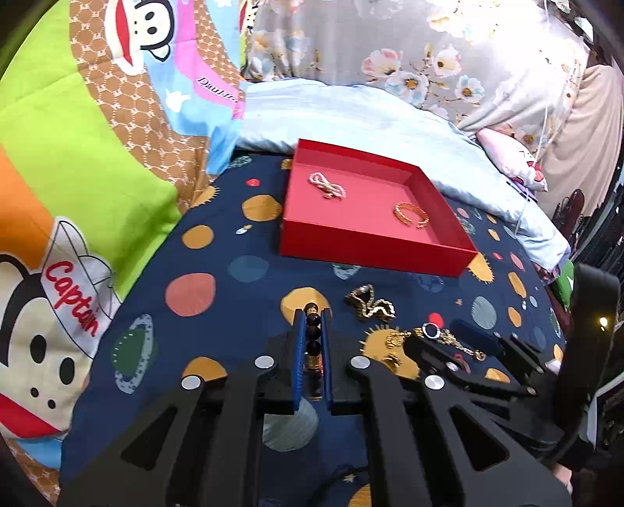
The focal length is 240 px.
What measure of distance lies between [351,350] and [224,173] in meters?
0.353

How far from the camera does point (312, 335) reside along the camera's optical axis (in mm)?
115

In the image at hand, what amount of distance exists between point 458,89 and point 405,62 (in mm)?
304

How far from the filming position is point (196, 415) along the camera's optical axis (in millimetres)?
51

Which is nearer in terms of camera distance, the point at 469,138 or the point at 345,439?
the point at 345,439

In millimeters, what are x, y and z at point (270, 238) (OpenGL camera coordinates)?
(-47, 17, -268)

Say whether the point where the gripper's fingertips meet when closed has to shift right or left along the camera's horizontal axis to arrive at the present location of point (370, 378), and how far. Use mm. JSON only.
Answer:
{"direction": "right", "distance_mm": 19}

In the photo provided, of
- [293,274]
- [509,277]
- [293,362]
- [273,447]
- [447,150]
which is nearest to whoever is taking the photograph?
[293,362]

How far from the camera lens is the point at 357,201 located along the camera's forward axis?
1.178 feet

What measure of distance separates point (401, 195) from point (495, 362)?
1.041 ft

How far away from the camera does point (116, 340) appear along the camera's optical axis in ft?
0.477

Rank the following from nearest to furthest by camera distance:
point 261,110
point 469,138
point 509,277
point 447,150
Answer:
point 509,277 → point 261,110 → point 447,150 → point 469,138

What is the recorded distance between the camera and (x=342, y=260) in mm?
256

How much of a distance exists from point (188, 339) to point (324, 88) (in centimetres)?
106.8

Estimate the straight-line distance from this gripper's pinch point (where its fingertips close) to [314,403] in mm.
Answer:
83

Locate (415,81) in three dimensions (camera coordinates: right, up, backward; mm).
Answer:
(501, 833, -862)

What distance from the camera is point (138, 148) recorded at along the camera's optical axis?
8.49 inches

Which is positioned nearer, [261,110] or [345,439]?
[345,439]

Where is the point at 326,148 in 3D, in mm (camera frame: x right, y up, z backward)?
(25, 186, -393)

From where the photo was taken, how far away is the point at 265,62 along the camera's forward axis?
853 millimetres

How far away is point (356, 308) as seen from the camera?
225 mm

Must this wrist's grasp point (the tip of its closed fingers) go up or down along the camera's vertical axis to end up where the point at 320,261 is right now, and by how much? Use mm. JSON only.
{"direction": "up", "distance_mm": 26}

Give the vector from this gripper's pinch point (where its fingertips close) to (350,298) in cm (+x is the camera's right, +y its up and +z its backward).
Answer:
(3.7, -0.8, -9.3)

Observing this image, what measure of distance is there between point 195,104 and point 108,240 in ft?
1.079

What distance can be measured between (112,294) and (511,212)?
798 millimetres

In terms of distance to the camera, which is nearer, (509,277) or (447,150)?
(509,277)

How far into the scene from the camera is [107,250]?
6.00 inches
